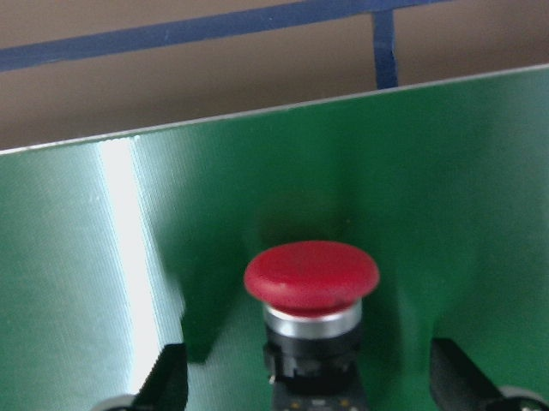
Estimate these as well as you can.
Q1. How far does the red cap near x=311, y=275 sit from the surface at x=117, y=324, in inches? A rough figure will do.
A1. 3 inches.

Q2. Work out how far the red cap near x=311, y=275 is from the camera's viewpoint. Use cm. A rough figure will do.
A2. 12 centimetres.

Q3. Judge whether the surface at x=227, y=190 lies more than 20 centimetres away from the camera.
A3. No.

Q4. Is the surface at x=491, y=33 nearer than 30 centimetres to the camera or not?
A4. Yes.

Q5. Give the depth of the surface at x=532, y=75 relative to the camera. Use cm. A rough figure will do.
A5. 12 centimetres.

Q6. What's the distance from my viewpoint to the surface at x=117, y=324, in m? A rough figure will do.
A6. 0.14 metres.

